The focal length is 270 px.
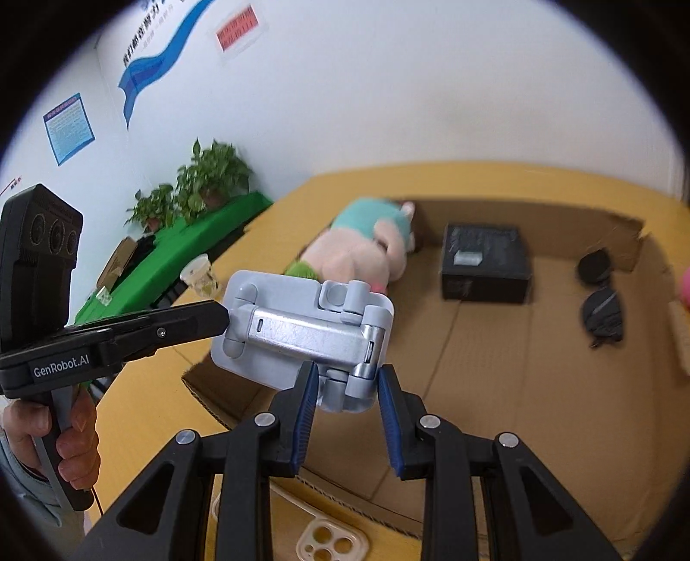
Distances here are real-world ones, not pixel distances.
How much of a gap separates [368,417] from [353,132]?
0.831m

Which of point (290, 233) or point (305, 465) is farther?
point (290, 233)

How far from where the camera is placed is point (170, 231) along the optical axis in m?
1.287

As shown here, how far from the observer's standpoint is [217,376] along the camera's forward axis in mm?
227

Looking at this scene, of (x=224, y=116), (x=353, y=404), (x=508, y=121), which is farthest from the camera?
(x=224, y=116)

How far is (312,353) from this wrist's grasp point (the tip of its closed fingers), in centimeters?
2.0

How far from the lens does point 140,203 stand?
1.517 meters

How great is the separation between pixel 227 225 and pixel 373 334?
1.101 meters

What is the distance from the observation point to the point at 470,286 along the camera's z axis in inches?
10.07

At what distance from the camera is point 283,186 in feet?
3.449

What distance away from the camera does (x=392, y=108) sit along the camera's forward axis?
625mm

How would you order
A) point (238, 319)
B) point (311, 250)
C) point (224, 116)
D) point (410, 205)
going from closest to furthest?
point (238, 319)
point (311, 250)
point (410, 205)
point (224, 116)

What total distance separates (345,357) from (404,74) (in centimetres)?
78.1

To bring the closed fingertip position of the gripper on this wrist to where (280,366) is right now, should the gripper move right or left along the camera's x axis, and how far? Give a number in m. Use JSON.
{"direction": "left", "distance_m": 0.039}

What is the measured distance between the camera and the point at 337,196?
2.208 feet

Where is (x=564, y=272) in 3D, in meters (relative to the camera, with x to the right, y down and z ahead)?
(0.272, -0.031, 0.247)

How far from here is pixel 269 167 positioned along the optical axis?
3.302 feet

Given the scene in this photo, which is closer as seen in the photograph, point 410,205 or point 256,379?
point 256,379

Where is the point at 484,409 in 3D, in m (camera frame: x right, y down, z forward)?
(0.114, 0.093, 0.185)

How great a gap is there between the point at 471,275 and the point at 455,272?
1.7cm

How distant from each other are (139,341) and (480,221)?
0.363 meters

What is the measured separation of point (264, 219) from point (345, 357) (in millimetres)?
688

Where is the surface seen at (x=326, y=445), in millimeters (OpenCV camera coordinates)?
(-18, 131, 207)

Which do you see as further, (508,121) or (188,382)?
(508,121)

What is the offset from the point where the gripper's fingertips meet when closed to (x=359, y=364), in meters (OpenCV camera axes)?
(0.005, -0.005, -0.007)

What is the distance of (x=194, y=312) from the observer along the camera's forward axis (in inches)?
5.17

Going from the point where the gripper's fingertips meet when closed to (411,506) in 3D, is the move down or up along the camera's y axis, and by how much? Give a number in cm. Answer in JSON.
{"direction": "down", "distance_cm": 12.1}
